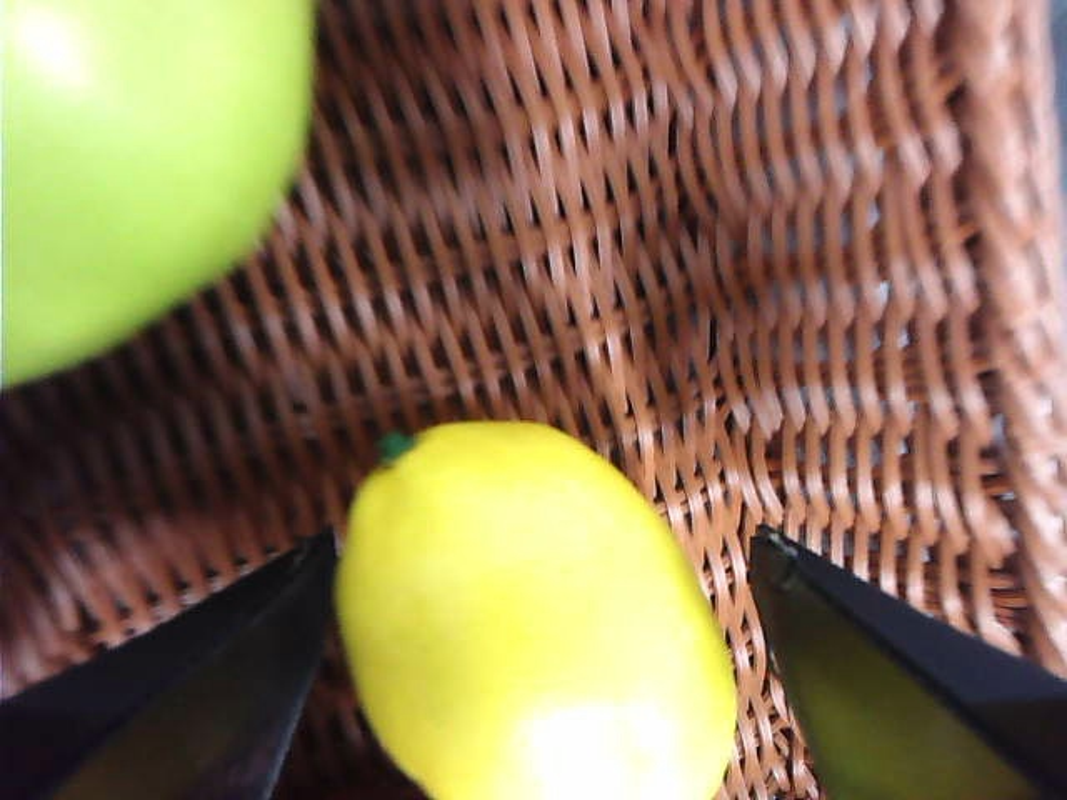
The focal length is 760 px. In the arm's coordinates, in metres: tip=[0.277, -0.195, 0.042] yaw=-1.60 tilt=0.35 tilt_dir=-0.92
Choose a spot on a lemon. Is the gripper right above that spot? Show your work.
Lemon: at (534, 635)
Going straight down, the gripper lands at: (545, 553)
Error right in the picture ≈ -0.009 m
Error up in the picture ≈ -0.001 m
Picture right, in the arm's axes = (cos(yaw), sin(yaw)) = (cos(-1.60), sin(-1.60)) = (-0.029, -1.000)
Picture up, in the arm's axes = (-sin(yaw), cos(yaw)) = (1.000, -0.029)
Move = error right × picture right + error up × picture up = -0.009 × (-0.029, -1.000) + (-0.001) × (1.000, -0.029) = (-0.001, 0.009) m
New position = tip + move = (0.277, -0.195) + (-0.001, 0.009) = (0.276, -0.186) m
Length of the move = √((-0.001)² + 0.009²) = 0.009 m
Lined up (within 0.02 m)? 0.009 < 0.02, so yes
